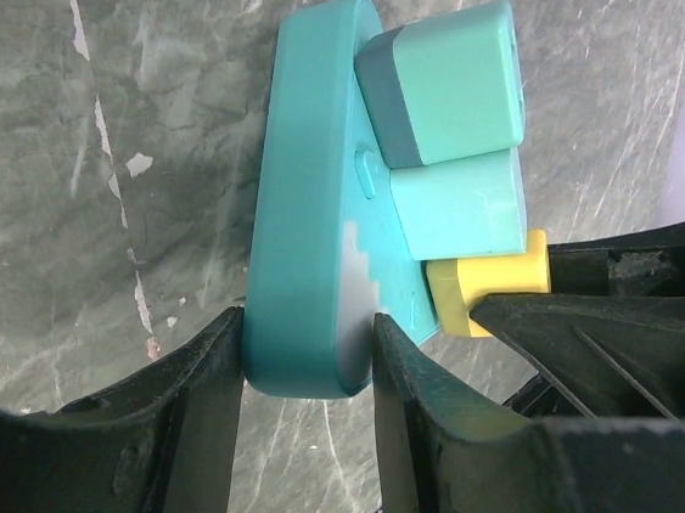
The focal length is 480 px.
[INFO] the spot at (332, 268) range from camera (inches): 5.1
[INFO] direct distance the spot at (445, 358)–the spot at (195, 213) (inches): 8.4
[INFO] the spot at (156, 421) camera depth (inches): 2.8
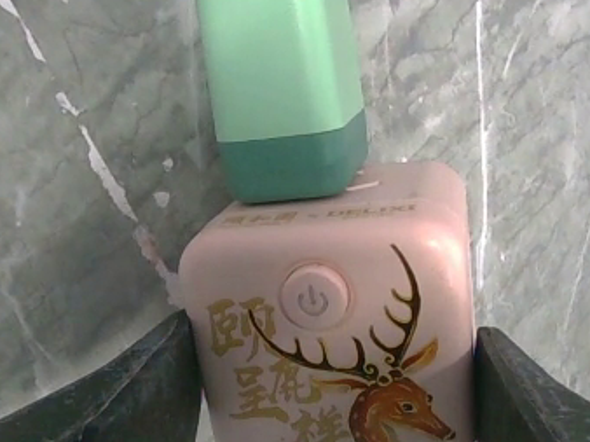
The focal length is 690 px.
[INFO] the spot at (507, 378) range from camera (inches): 4.3
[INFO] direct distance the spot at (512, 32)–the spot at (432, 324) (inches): 6.0
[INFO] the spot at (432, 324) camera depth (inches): 4.9
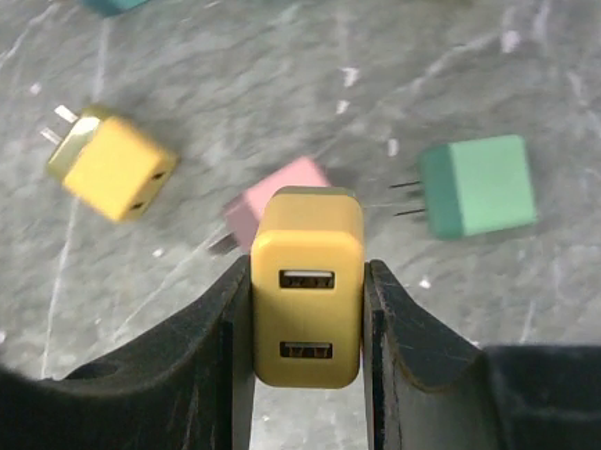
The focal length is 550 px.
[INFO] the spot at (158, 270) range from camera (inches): 11.1
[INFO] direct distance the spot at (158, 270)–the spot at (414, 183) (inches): 5.3
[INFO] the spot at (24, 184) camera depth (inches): 11.5
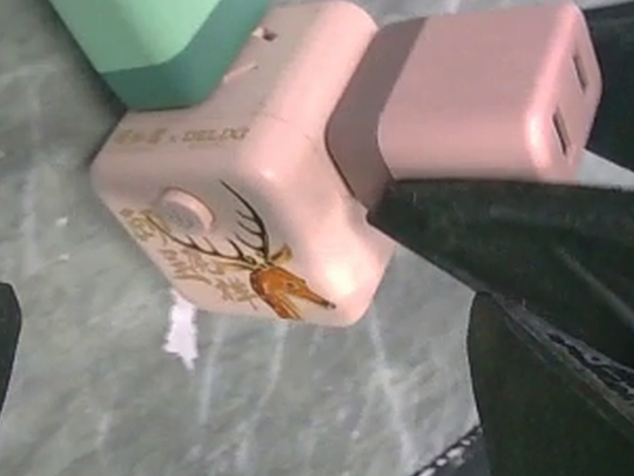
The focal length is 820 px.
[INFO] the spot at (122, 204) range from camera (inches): 7.6
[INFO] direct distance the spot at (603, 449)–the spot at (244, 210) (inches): 3.8
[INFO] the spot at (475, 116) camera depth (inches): 6.0
